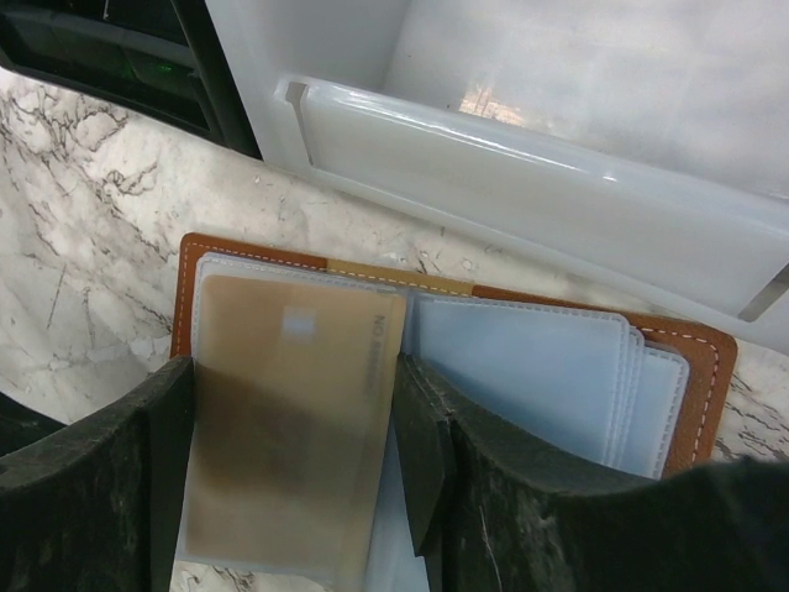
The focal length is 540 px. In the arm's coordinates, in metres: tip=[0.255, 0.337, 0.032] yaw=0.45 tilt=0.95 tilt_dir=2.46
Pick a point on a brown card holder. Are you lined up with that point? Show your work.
Brown card holder: at (698, 342)
Where the gripper would land if lowered straight down: (298, 366)
Offset right in the image ≈ 0.093 m
Offset up in the image ≈ 0.009 m
Image right, in the arm's axes = (cos(yaw), sin(yaw)) = (cos(0.45), sin(0.45)) = (0.900, 0.435)
Image up, in the arm's axes = (-sin(yaw), cos(yaw)) = (-0.435, 0.900)
Move = offset right * image right + offset up * image up = 0.093 * (0.900, 0.435) + 0.009 * (-0.435, 0.900) = (0.080, 0.049) m
Target = tip + move = (0.255, 0.337) + (0.080, 0.049) = (0.335, 0.386) m
Distance to move = sqrt(0.080^2 + 0.049^2) = 0.094 m
Lined up (within 0.02 m)? 0.094 >= 0.02, so no
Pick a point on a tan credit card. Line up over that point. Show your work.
Tan credit card: at (298, 342)
Where the gripper would land if lowered straight down: (298, 366)
Offset right in the image ≈ 0.003 m
Offset up in the image ≈ 0.007 m
Image right, in the arm's axes = (cos(yaw), sin(yaw)) = (cos(0.45), sin(0.45)) = (0.900, 0.435)
Image up, in the arm's axes = (-sin(yaw), cos(yaw)) = (-0.435, 0.900)
Move = offset right * image right + offset up * image up = 0.003 * (0.900, 0.435) + 0.007 * (-0.435, 0.900) = (0.000, 0.008) m
Target = tip + move = (0.255, 0.337) + (0.000, 0.008) = (0.255, 0.345) m
Distance to move = sqrt(0.000^2 + 0.008^2) = 0.008 m
Lined up to begin with (within 0.02 m)? 0.008 < 0.02, so yes
